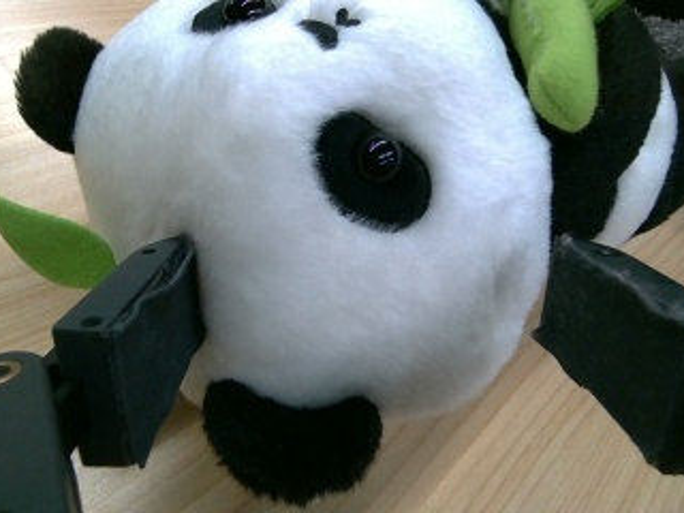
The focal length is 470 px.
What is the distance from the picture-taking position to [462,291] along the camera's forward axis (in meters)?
0.100

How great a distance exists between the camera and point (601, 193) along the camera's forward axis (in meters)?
0.114

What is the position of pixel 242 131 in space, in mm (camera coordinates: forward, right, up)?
(92, -20, 25)

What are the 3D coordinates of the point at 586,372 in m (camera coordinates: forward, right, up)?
(0.084, 0.044, -0.021)

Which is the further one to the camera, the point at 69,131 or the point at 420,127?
the point at 69,131

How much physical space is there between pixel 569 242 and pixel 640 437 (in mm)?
36

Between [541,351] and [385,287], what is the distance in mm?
127

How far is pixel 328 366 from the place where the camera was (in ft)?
0.327

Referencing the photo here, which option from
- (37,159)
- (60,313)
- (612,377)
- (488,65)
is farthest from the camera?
(37,159)

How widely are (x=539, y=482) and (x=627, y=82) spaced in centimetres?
12.7

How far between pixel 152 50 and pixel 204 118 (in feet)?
0.064

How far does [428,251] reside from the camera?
9.7 centimetres

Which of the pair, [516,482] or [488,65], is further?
[516,482]

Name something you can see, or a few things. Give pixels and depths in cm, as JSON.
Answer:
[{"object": "green felt leaf", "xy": [50, 240], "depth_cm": 11.4}]

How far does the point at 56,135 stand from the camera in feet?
0.391

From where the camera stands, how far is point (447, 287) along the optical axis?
3.91 inches

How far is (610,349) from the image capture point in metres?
0.078

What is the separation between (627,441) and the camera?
0.180 m
